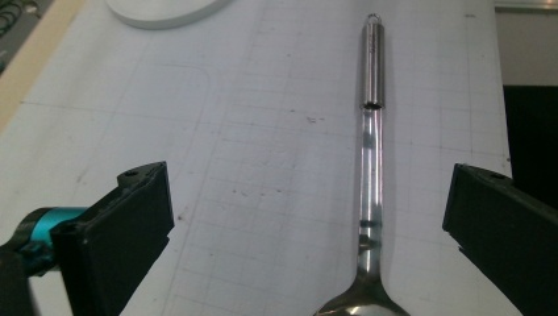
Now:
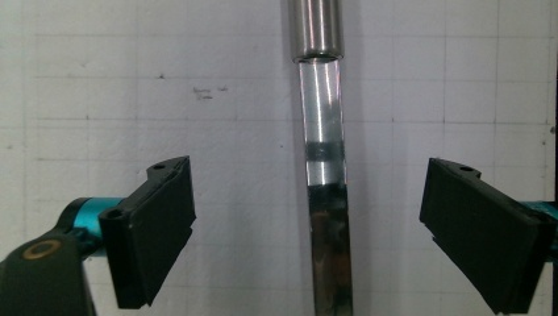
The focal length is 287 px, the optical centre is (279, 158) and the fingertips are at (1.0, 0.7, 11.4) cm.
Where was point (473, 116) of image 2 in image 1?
[458, 145]
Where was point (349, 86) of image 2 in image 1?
[387, 125]
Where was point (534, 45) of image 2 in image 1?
[491, 100]
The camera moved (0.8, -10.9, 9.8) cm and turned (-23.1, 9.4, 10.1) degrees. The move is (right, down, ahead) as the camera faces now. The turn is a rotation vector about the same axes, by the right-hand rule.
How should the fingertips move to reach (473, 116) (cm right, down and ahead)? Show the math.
In image 1: (458, 145)
Lens distortion: small
Corrected for the turn = (458, 145) rotated by (23.1, -9.4, -10.1) degrees = (400, -3)
Disparity in y = -3 - 116 = -119 px
Pixels from centre = -3 - 158 = -161 px
Depth = (focal length * move down - pixels from centre * move ahead) / disparity = (287 * (-10.9) - (-161) * 9.8) / (-119) = (-3128.3 - (-1577.8)) / (-119) = -1550.5 / (-119) = 13.0 cm
Right of the camera = (x - centre x) * depth / focal length = (473 - 279) * 13.0 / 287 = 8.8 cm
Down from the camera = (y - centre y) * depth / focal length = (116 - 158) * 13.0 / 287 = -1.9 cm
From the fingertips = (right, down, depth) - fingertips = (8.8, -1.9, 13.0) - (1.0, 0.7, 11.4) = (7.8, -2.6, 1.6) cm
Is that point where the fingertips would close? no
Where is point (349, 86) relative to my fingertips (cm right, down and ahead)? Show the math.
In image 1: (387, 125)
Lens distortion: small
Corrected for the turn = (387, 125) rotated by (23.1, -9.4, -10.1) degrees = (329, -17)
Disparity in y = -17 - 86 = -103 px
Pixels from centre = -17 - 158 = -175 px
Depth = (focal length * move down - pixels from centre * move ahead) / disparity = (287 * (-10.9) - (-175) * 9.8) / (-103) = (-3128.3 - (-1715)) / (-103) = -1413.3 / (-103) = 13.7 cm
Right of the camera = (x - centre x) * depth / focal length = (349 - 279) * 13.7 / 287 = 3.3 cm
Down from the camera = (y - centre y) * depth / focal length = (86 - 158) * 13.7 / 287 = -3.4 cm
From the fingertips = (right, down, depth) - fingertips = (3.3, -3.4, 13.7) - (1.0, 0.7, 11.4) = (2.3, -4.1, 2.3) cm
Is that point where the fingertips would close? no
